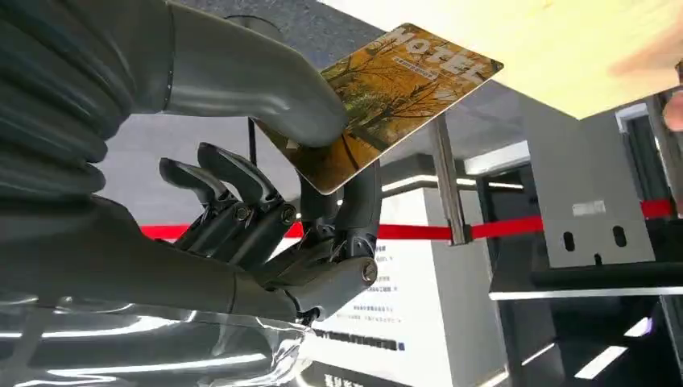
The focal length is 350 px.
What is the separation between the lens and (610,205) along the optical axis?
2.720ft

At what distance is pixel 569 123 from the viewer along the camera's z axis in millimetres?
918

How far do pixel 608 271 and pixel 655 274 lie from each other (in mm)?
80

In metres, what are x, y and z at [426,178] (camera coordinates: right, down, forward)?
(0.782, -0.162, 3.230)

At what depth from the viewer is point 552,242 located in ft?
2.906

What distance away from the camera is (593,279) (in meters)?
0.812

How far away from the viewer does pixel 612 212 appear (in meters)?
0.823

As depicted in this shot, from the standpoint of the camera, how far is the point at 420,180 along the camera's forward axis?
3.248 m

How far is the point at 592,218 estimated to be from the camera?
845mm

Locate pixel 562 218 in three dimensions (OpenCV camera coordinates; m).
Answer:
(0.564, 0.058, 0.884)

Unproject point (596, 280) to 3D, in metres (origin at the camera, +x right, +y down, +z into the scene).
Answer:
(0.596, 0.197, 0.808)

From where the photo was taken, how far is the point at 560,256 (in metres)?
0.867

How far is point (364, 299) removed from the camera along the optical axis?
11.874ft

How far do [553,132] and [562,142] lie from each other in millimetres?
36
